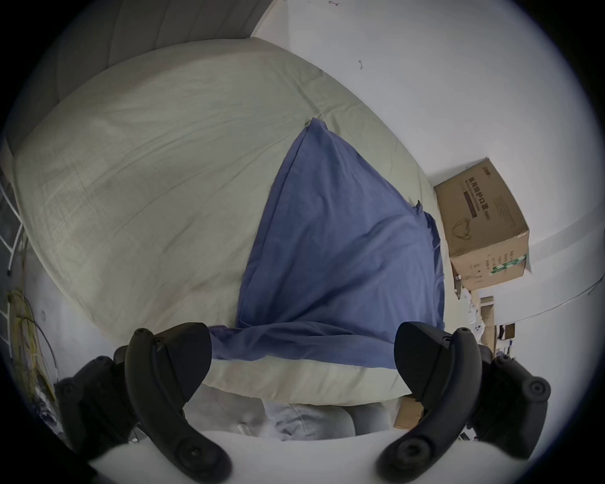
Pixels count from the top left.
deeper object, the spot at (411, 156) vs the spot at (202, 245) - the spot at (411, 156)
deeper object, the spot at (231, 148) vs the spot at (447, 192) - the spot at (447, 192)
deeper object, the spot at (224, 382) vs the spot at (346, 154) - the spot at (346, 154)
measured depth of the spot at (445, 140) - 742 millimeters
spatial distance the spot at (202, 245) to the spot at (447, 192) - 1334 millimeters
